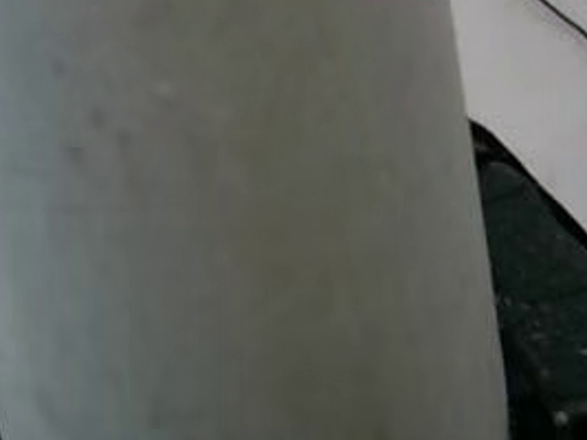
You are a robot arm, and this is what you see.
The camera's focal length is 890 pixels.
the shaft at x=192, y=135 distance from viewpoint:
2.0 in.
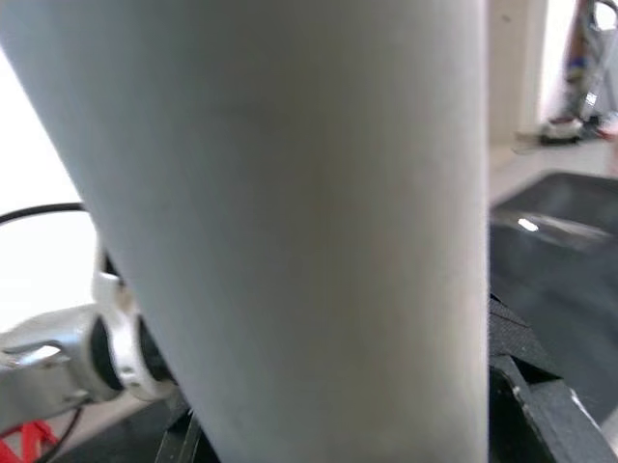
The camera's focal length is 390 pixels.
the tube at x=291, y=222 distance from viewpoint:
1.8 in.
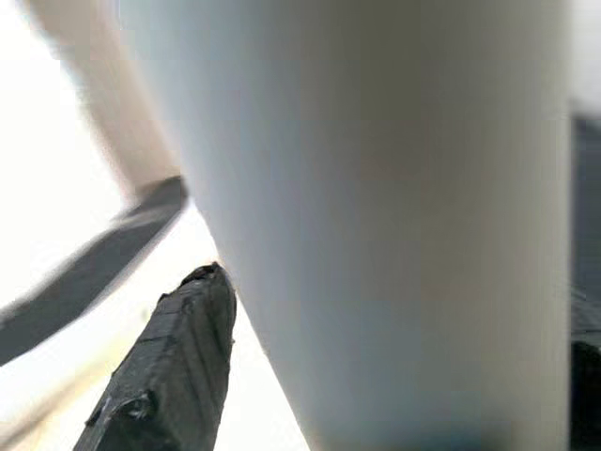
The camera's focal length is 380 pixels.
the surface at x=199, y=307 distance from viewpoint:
3.0 in.
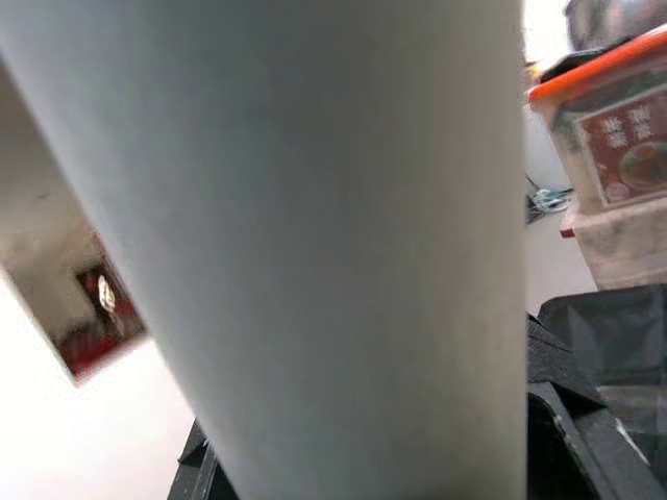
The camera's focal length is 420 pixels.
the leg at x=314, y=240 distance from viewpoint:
1.8 in.
